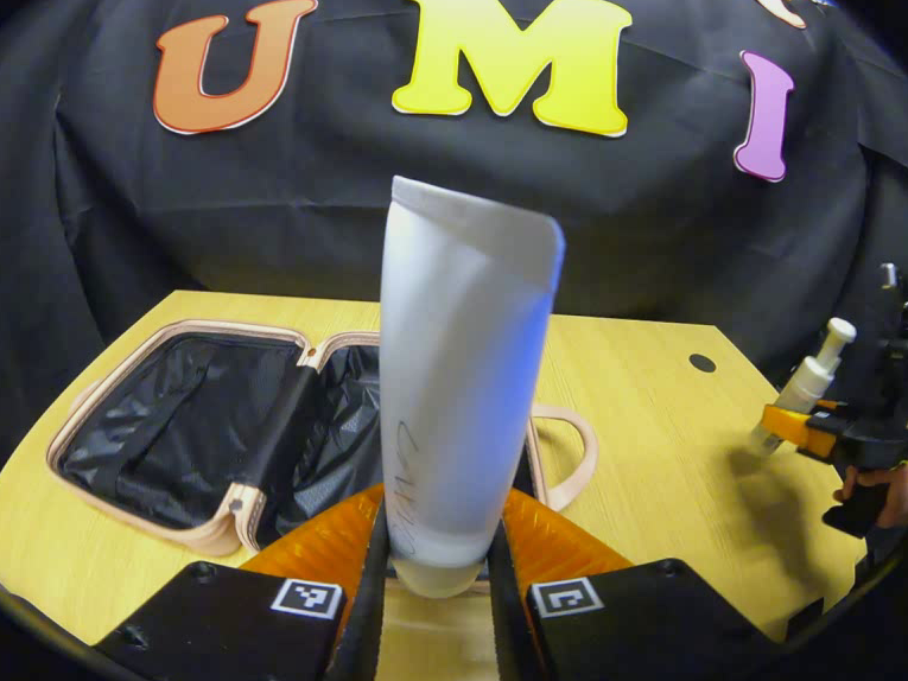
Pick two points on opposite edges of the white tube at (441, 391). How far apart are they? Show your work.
Physical span ≈ 3.1 cm
Edge pixels: (381, 380), (530, 408)
Span in pixels = √((530 − 381)² + (408 − 380)²) = 152 px
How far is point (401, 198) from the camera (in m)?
0.066
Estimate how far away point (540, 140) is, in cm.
46.0
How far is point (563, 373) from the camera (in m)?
0.497
